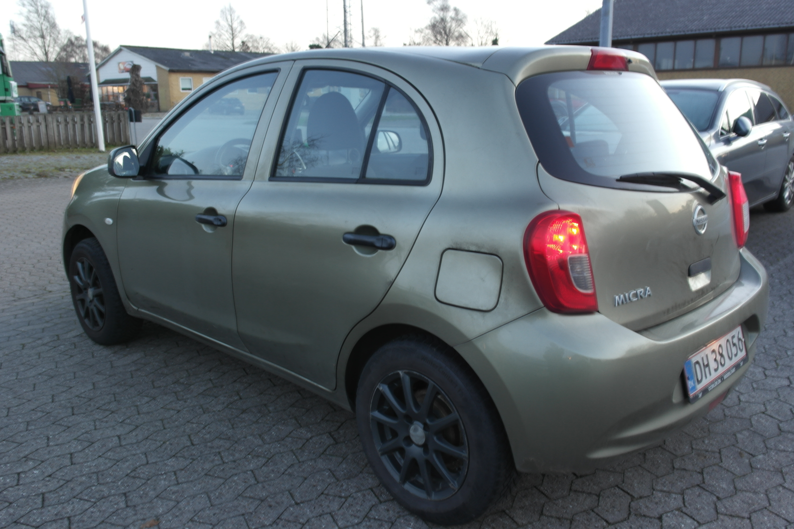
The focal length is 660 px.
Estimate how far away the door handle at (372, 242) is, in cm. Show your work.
Endpoints: (342, 238), (396, 242)
Real span ≈ 16.7 cm
Span in pixels = √((396 − 342)² + (242 − 238)²) = 54 px
Distance = focal length × real span ÷ span in pixels = 660 × 16.7 ÷ 54 = 204.1 cm
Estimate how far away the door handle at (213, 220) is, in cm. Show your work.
Endpoints: (195, 219), (226, 221)
Real span ≈ 12.9 cm
Span in pixels = √((226 − 195)² + (221 − 219)²) = 31 px
Distance = focal length × real span ÷ span in pixels = 660 × 12.9 ÷ 31 = 274.6 cm
